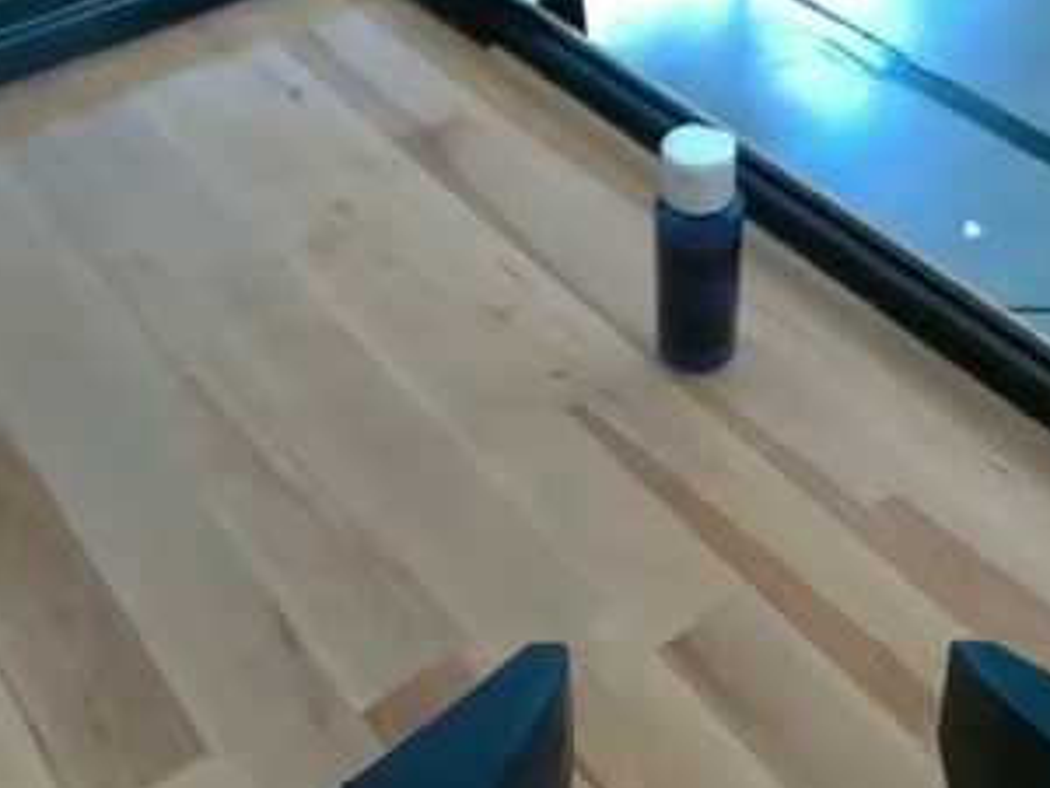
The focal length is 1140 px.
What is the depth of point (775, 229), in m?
0.529
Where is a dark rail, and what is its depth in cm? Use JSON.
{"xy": [953, 316], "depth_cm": 47.3}
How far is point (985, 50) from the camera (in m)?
2.263
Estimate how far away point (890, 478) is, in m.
0.435
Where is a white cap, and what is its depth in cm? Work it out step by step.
Location: (698, 169)
Endpoints: (698, 127), (698, 215)
Apparent span = 215 - 127 = 88 px
Real span ~ 3.1 cm
Depth = focal length * real span / apparent span = 1140 * 3.1 / 88 = 40.2 cm
